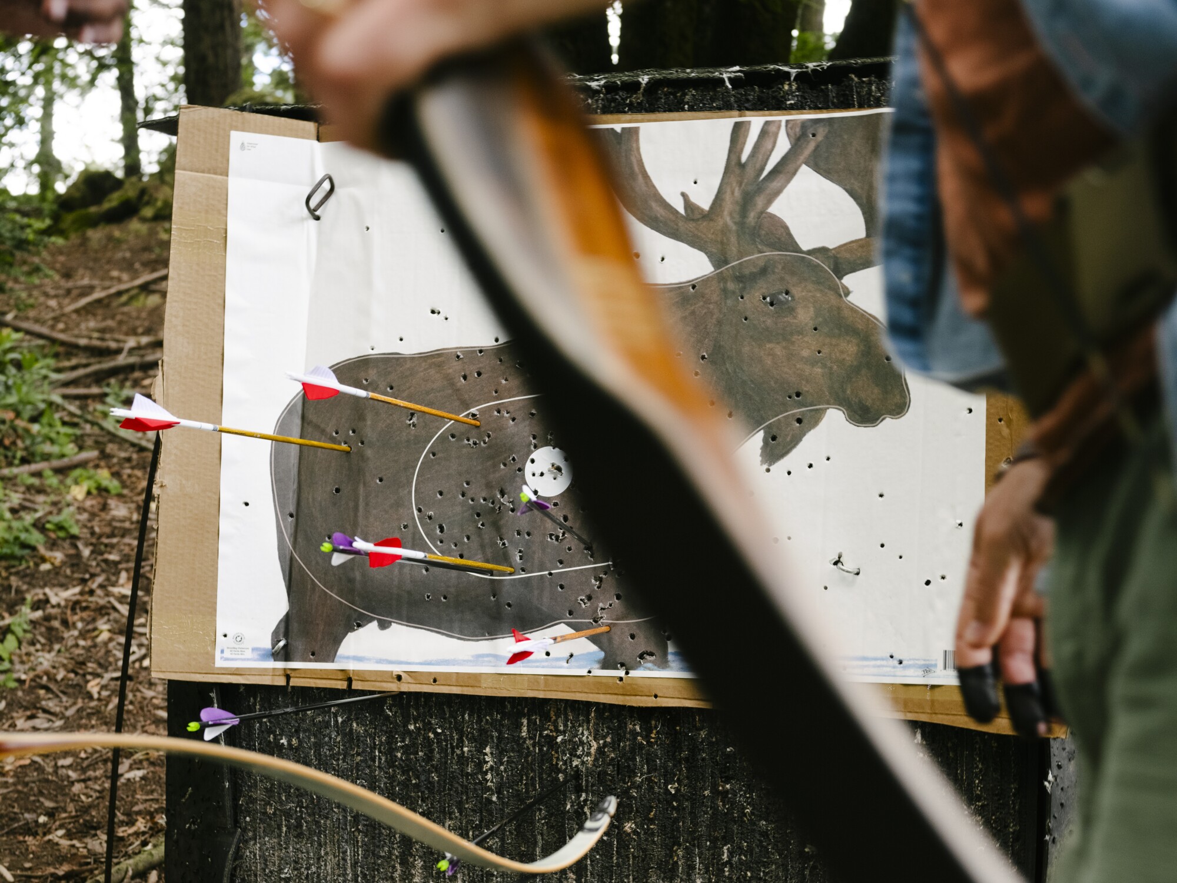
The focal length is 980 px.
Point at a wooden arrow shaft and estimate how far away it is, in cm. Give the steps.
Position in the image: (286, 439)
Endpoints: (216, 428), (351, 450)
Size in the image = sqrt((351 - 216)**2 + (450 - 428)**2) = 137 px
Real size ~ 17.6 cm
Distance from the camera = focal length * real size / size in the image = 980 * 17.6 / 137 = 125.9 cm
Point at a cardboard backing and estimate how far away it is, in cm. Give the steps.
Position in the image: (199, 467)
Endpoints: (163, 375), (1060, 729)
Size in the image = sqrt((1060 - 163)**2 + (729 - 375)**2) = 964 px
Real size ~ 129.4 cm
Distance from the camera = focal length * real size / size in the image = 980 * 129.4 / 964 = 131.5 cm
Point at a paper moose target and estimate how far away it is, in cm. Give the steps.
Position in the image: (493, 454)
Endpoints: (222, 442), (981, 401)
Size in the image = sqrt((981 - 222)**2 + (442 - 401)**2) = 760 px
Real size ~ 99.7 cm
Distance from the camera = focal length * real size / size in the image = 980 * 99.7 / 760 = 128.6 cm
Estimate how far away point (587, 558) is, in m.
1.276
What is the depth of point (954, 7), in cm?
49.3
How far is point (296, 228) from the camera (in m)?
1.321
